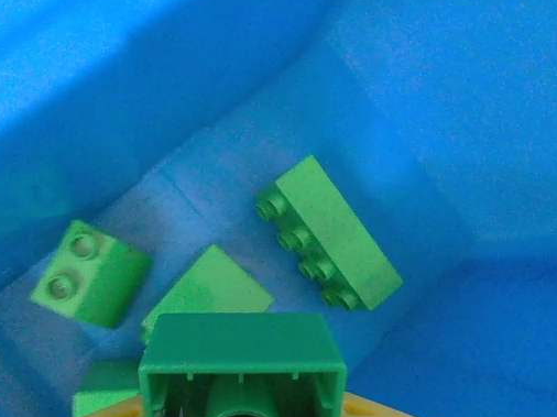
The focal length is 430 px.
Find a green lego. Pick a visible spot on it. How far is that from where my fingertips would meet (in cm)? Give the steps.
Where the fingertips would meet: at (239, 415), depth ~ 9.3 cm
Green lego: at (319, 227), depth ~ 16.5 cm
Forward = object depth - fingertip depth = 16.5 - 9.3 = 7.2 cm
Right of the fingertips ~ 3.1 cm
Down from the fingertips ~ -4.5 cm
Distance = sqrt(forward**2 + right**2 + down**2) = sqrt(7.2**2 + 3.1**2 + (-4.5)**2) = 9.0 cm
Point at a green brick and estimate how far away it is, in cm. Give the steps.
Position in the image: (90, 284)
Opposite edges: (71, 318), (112, 238)
Apparent span = sqrt((112 - 71)**2 + (318 - 238)**2) = 90 px
Actual span ~ 3.1 cm
Distance = focal length * actual span / apparent span = 430 * 3.1 / 90 = 14.8 cm
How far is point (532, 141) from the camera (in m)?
0.154
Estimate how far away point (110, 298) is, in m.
0.160
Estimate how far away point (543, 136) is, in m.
0.150
